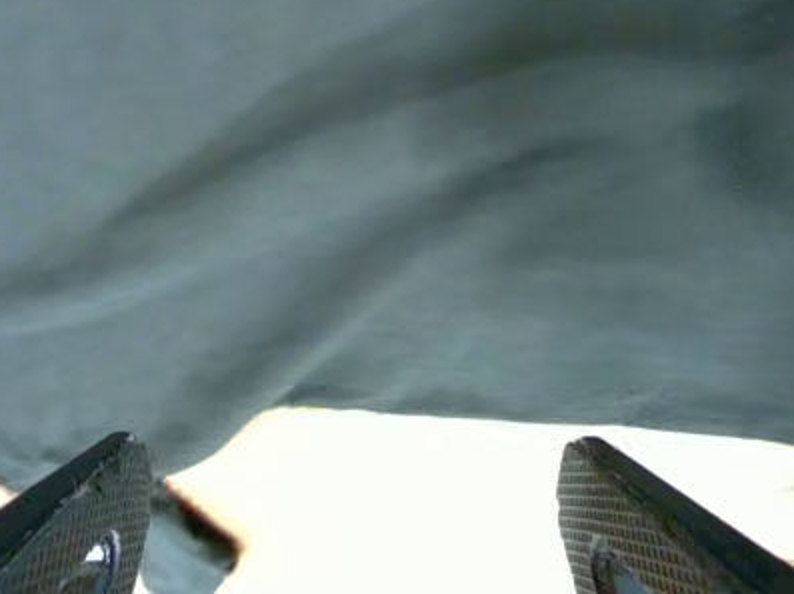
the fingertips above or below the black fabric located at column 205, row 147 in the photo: Below
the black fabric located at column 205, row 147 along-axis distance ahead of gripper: 0.141 m
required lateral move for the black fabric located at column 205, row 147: Left
